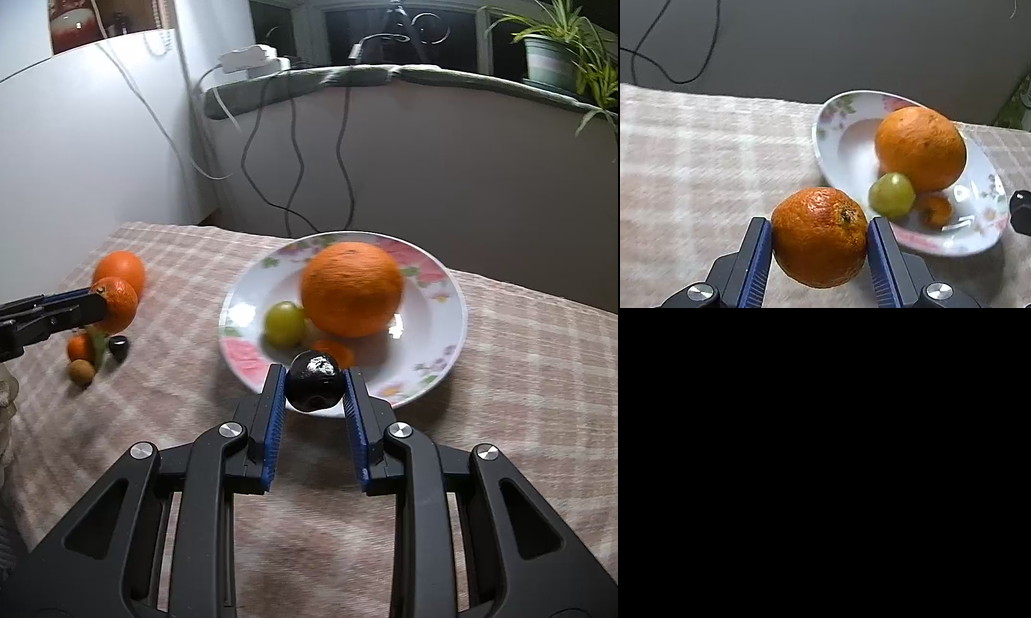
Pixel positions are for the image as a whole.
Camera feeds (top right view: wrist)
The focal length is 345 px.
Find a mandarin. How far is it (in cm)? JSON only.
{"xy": [819, 238], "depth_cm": 10.8}
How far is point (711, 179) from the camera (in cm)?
22.8
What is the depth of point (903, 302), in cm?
7.5
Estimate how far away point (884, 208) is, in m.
0.23
